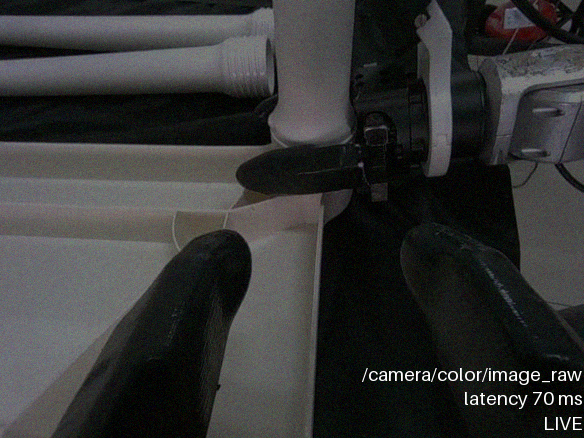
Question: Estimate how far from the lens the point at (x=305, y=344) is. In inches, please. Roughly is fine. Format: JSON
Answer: {"answer_in": 7}

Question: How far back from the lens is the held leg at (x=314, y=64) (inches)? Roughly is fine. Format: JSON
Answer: {"answer_in": 7}

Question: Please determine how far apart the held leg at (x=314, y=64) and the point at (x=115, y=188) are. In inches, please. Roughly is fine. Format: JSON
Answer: {"answer_in": 7}

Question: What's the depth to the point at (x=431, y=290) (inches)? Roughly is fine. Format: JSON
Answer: {"answer_in": 3}

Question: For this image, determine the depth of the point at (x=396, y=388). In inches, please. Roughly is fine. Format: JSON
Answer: {"answer_in": 7}

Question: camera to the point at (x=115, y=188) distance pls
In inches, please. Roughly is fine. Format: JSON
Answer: {"answer_in": 10}

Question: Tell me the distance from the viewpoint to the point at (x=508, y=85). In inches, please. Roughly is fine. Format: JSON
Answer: {"answer_in": 7}

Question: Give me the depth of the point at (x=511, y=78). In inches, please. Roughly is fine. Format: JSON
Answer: {"answer_in": 7}

